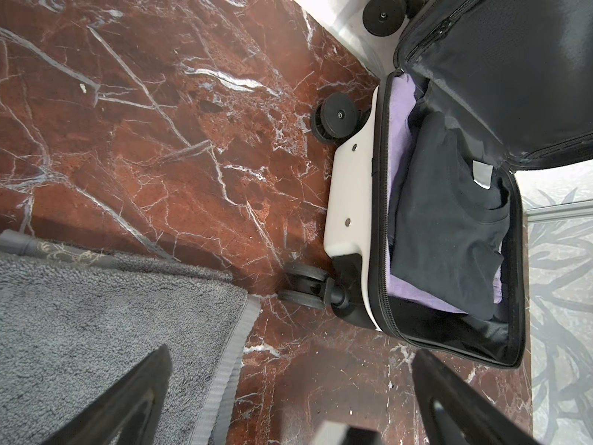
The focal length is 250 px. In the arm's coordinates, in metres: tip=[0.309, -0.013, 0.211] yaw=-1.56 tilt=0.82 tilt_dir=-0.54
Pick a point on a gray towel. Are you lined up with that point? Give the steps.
Gray towel: pixel (45, 328)
Spot straight below the gripper: (201, 313)
Offset right in the image ≈ -0.110 m
Offset up in the image ≈ -0.004 m
Image right, in the arm's axes = (cos(yaw), sin(yaw)) = (cos(-1.56), sin(-1.56)) = (0.011, -1.000)
Image up, in the arm's axes = (-sin(yaw), cos(yaw)) = (1.000, 0.011)
Move = offset right × image right + offset up × image up = -0.110 × (0.011, -1.000) + (-0.004) × (1.000, 0.011) = (-0.005, 0.110) m
New position = tip + move = (0.309, -0.013) + (-0.005, 0.110) = (0.304, 0.097) m
Distance to move = √((-0.005)² + 0.110²) = 0.110 m
Lined up (within 0.02 m)? 0.110 ≥ 0.02, so no
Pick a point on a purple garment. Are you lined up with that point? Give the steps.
Purple garment: pixel (401, 142)
Spot straight below the gripper: (201, 313)
Offset right in the image ≈ 0.261 m
Offset up in the image ≈ 0.212 m
Image right, in the arm's axes = (cos(yaw), sin(yaw)) = (cos(-1.56), sin(-1.56)) = (0.011, -1.000)
Image up, in the arm's axes = (-sin(yaw), cos(yaw)) = (1.000, 0.011)
Move = offset right × image right + offset up × image up = 0.261 × (0.011, -1.000) + 0.212 × (1.000, 0.011) = (0.215, -0.259) m
New position = tip + move = (0.309, -0.013) + (0.215, -0.259) = (0.524, -0.272) m
Distance to move = √(0.215² + (-0.259)²) = 0.337 m
Lined up (within 0.02 m)? 0.337 ≥ 0.02, so no
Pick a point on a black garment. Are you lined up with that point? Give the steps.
Black garment: pixel (451, 217)
Spot straight below the gripper: (201, 313)
Offset right in the image ≈ 0.341 m
Offset up in the image ≈ 0.113 m
Image right, in the arm's axes = (cos(yaw), sin(yaw)) = (cos(-1.56), sin(-1.56)) = (0.011, -1.000)
Image up, in the arm's axes = (-sin(yaw), cos(yaw)) = (1.000, 0.011)
Move = offset right × image right + offset up × image up = 0.341 × (0.011, -1.000) + 0.113 × (1.000, 0.011) = (0.117, -0.340) m
New position = tip + move = (0.309, -0.013) + (0.117, -0.340) = (0.426, -0.353) m
Distance to move = √(0.117² + (-0.340)²) = 0.360 m
Lined up (within 0.02 m)? 0.360 ≥ 0.02, so no
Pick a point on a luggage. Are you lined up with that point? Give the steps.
Luggage: pixel (530, 73)
Spot straight below the gripper: (201, 313)
Offset right in the image ≈ 0.349 m
Offset up in the image ≈ 0.266 m
Image right, in the arm's axes = (cos(yaw), sin(yaw)) = (cos(-1.56), sin(-1.56)) = (0.011, -1.000)
Image up, in the arm's axes = (-sin(yaw), cos(yaw)) = (1.000, 0.011)
Move = offset right × image right + offset up × image up = 0.349 × (0.011, -1.000) + 0.266 × (1.000, 0.011) = (0.270, -0.346) m
New position = tip + move = (0.309, -0.013) + (0.270, -0.346) = (0.579, -0.359) m
Distance to move = √(0.270² + (-0.346)²) = 0.439 m
Lined up (within 0.02 m)? 0.439 ≥ 0.02, so no
